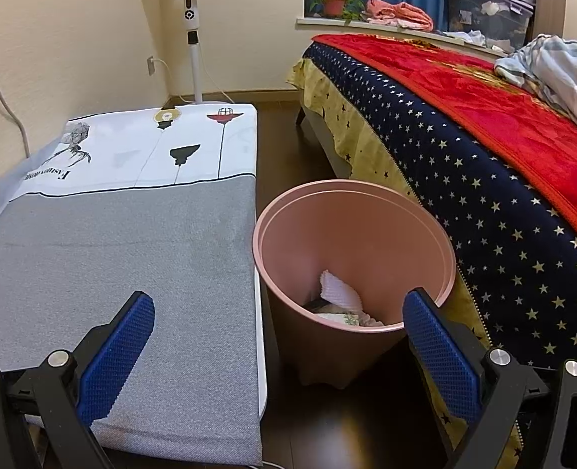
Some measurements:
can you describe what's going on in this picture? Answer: a gripper with two blue-padded fingers is pointed into a room with a cloth-covered surface on the left and a bed on the right. a round open bin with a few crumpled things inside sits in the gap between them. there's a windowsill with assorted items at the back.
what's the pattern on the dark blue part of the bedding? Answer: small gold stars
Depth reading at the pink trash bin located at (x=352, y=231)? (in centimeters) Answer: I'd estimate 48.5 centimetres.
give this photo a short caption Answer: robot gripper above a bedside bin
Which has the lower depth value, the point located at (x=117, y=261) or the point at (x=385, y=260)? Answer: the point located at (x=117, y=261)
